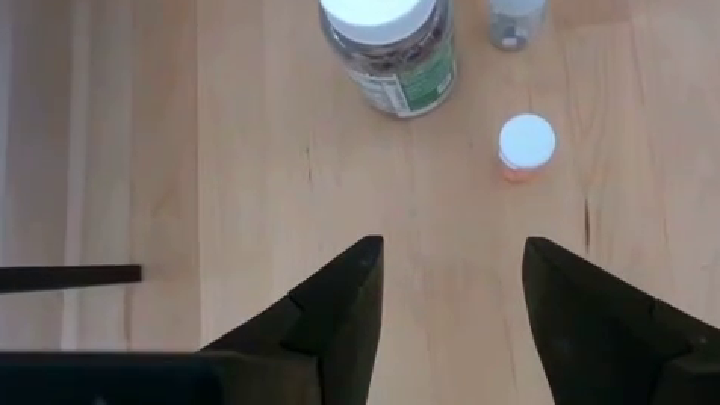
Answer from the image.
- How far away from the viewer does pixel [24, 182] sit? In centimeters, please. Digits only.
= 35.0
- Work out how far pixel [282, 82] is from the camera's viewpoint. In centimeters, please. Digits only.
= 32.2
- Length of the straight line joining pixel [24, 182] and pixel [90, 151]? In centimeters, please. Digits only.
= 4.9
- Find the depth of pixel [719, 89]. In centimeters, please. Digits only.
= 26.7
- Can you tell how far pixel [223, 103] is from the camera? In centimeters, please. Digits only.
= 32.9
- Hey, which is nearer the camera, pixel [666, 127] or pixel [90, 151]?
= pixel [666, 127]
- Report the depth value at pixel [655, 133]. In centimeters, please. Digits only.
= 27.2
